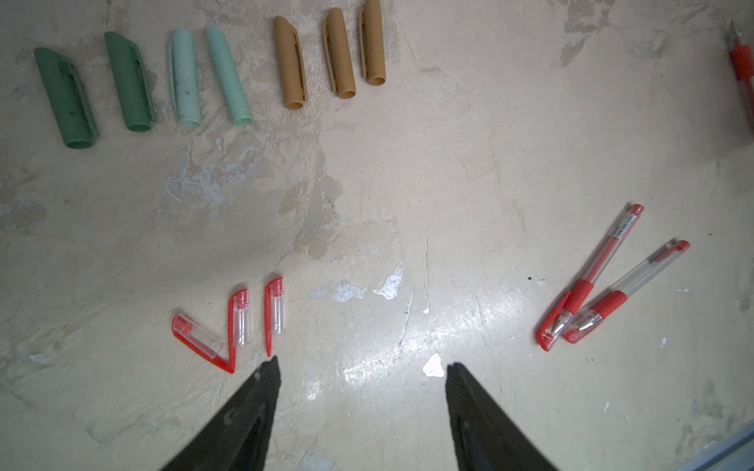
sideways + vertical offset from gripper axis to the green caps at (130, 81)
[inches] 5.7 inches to the left, 3.6 inches up.
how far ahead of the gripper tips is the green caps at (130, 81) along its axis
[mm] 130 millimeters.
